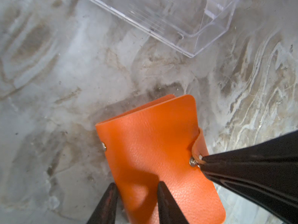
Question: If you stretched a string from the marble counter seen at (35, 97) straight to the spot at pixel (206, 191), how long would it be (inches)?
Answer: Around 5.5 inches.

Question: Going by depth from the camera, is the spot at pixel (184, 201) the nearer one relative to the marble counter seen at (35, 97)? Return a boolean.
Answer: False

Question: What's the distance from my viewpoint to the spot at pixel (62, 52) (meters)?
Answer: Around 0.082 meters.

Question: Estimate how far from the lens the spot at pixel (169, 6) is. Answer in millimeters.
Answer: Around 113 millimeters.

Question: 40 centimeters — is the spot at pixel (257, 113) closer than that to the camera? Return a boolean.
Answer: True

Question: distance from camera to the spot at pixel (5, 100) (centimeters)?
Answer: Around 7.0 centimeters.

